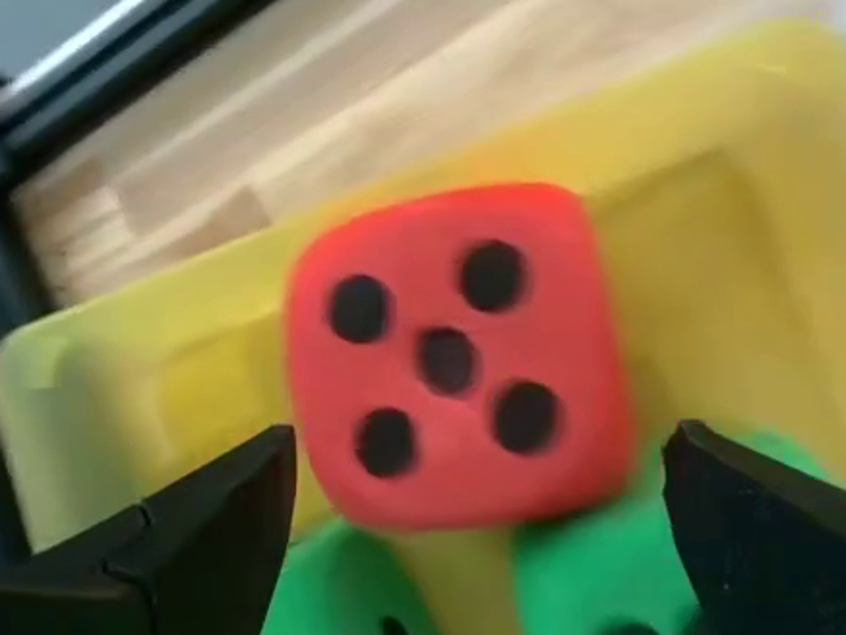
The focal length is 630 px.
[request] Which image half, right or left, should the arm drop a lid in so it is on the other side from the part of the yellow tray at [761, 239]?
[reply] left
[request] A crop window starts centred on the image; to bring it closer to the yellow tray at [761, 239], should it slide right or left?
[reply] right
